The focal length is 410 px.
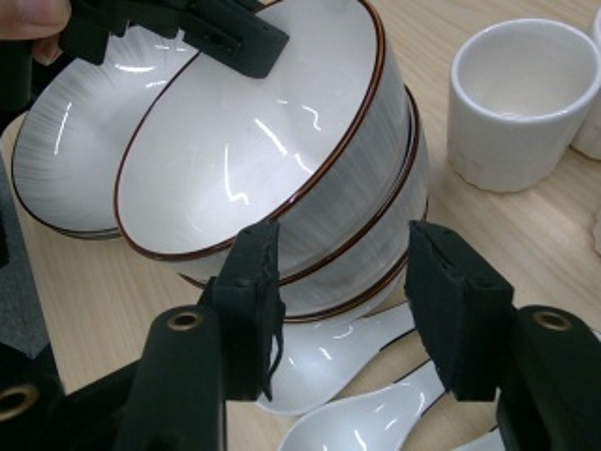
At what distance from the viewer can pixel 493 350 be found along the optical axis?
72 mm

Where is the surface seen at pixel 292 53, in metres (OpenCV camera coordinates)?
(-0.004, -0.076, 0.179)

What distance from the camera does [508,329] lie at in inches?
2.74

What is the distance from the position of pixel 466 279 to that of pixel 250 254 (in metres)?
0.04

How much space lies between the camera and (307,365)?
0.20 metres

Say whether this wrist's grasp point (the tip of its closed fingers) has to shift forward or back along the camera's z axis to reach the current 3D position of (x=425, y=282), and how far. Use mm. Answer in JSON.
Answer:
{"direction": "back", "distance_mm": 25}

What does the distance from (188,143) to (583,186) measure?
0.21 m

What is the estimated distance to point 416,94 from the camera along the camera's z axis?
0.899ft

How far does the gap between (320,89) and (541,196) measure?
138 mm

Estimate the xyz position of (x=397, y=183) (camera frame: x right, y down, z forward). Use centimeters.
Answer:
(3.3, -1.4, 13.8)

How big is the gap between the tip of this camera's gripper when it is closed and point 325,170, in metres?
0.02

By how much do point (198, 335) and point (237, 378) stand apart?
19 mm

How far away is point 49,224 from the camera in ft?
0.83

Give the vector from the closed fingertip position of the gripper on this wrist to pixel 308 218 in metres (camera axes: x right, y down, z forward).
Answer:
(-0.008, -0.008, 0.008)

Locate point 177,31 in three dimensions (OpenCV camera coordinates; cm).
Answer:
(-4.8, -7.6, 16.0)

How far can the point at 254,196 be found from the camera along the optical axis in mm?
189

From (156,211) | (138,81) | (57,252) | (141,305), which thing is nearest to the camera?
(156,211)

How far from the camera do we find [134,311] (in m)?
0.26

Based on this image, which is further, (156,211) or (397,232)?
(156,211)

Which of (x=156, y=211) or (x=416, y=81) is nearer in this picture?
(x=156, y=211)

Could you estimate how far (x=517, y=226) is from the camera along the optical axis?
0.22 metres

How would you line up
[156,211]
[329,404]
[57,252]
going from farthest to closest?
[57,252] → [329,404] → [156,211]

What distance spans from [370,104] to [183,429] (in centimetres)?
9.5

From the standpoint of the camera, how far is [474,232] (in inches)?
8.79

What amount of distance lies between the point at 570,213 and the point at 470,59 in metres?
0.10

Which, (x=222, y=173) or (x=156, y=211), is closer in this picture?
(x=156, y=211)

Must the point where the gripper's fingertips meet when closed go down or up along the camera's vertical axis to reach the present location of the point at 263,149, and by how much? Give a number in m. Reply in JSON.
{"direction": "up", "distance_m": 0.043}
